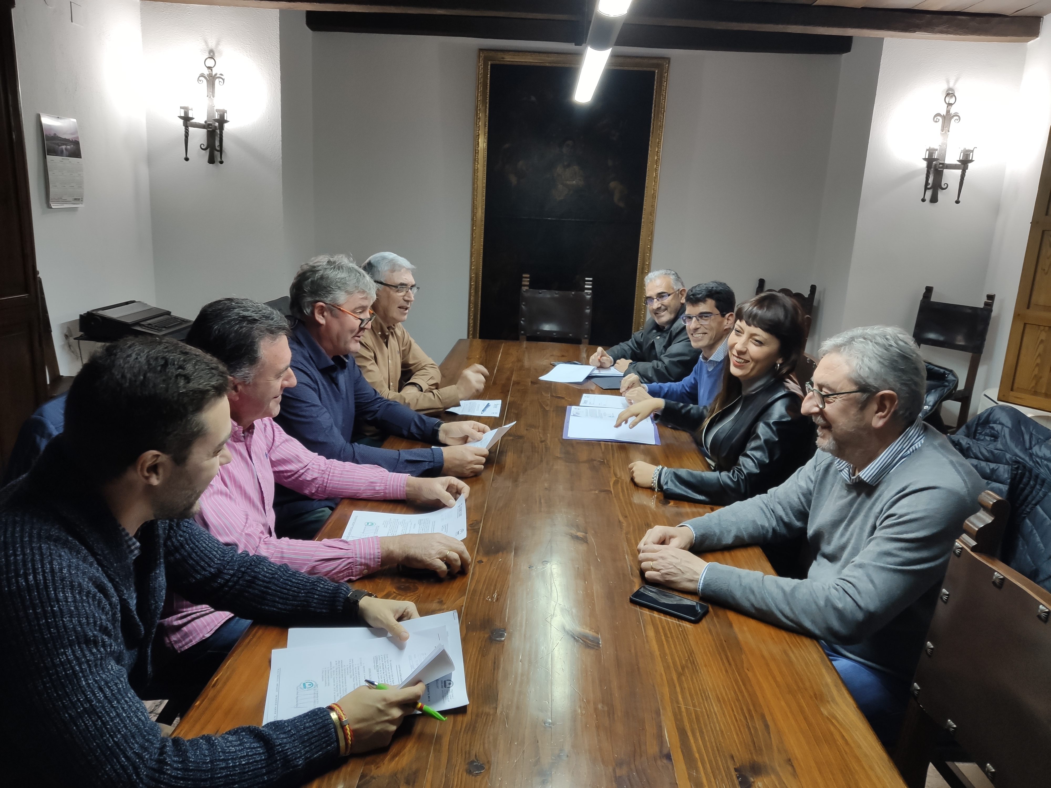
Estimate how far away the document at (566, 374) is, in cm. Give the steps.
Edge pixels: (539, 377), (594, 367)
True span ≈ 26.3 cm
Apparent span = √((594 - 539)² + (377 - 367)²) = 56 px
Focal length ≈ 820 px
Distance from the camera = focal length × true span / apparent span = 820 × 26.3 / 56 = 385.1 cm
